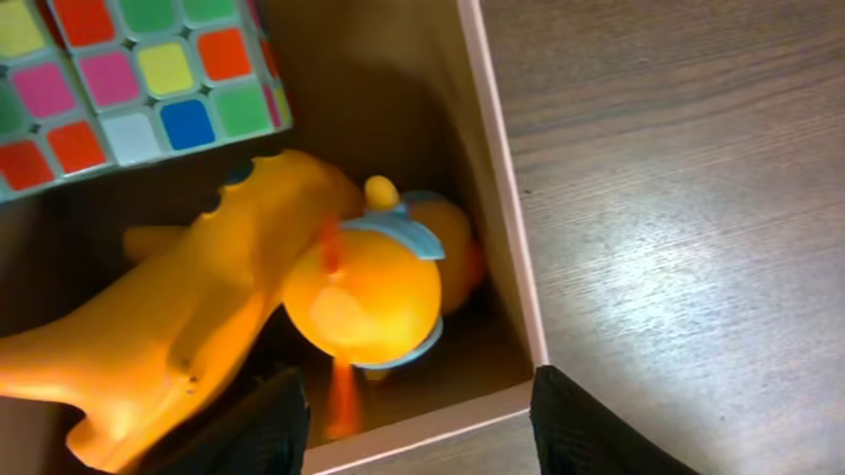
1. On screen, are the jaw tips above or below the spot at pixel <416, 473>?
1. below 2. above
2
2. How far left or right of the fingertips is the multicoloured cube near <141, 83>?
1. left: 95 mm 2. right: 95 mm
1
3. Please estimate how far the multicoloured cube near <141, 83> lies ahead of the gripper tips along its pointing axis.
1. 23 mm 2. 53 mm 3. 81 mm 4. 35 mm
3
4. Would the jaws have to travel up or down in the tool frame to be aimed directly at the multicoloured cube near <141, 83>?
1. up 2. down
1
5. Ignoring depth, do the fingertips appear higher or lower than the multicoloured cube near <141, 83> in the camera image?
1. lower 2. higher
1
